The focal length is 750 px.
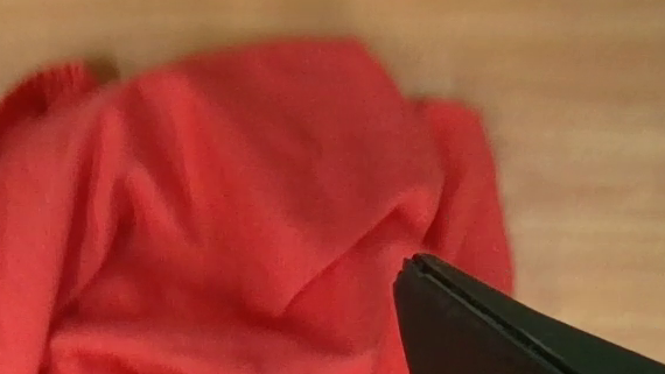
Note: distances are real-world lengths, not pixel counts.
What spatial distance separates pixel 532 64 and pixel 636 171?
0.055 metres

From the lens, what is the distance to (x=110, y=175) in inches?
9.24

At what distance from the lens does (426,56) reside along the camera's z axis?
29.7 centimetres

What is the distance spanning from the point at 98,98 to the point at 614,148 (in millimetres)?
191

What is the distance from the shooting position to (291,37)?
29.3 cm

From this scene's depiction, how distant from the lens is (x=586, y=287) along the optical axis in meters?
0.308

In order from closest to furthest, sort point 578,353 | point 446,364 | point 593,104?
point 578,353, point 446,364, point 593,104

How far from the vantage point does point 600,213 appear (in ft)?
1.007

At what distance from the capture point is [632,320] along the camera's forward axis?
311mm

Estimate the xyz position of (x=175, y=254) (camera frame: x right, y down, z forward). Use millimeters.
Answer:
(-53, 23, 250)

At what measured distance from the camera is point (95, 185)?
0.235 metres

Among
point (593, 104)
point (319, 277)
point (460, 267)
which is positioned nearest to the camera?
point (319, 277)

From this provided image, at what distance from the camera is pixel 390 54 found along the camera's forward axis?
0.973 ft

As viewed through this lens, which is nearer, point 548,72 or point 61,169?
point 61,169

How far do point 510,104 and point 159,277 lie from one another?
0.485ft

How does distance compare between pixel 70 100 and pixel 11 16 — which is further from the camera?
pixel 11 16

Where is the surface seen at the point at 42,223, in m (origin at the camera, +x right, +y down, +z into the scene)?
(-0.092, 0.012, 0.227)

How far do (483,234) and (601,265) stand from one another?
0.167ft

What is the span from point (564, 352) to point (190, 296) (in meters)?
0.162

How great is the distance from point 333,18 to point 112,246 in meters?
0.122

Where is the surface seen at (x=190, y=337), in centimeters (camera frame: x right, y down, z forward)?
(-4.5, 4.7, 23.2)

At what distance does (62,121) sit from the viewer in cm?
23.8

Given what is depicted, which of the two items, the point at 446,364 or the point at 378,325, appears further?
the point at 378,325
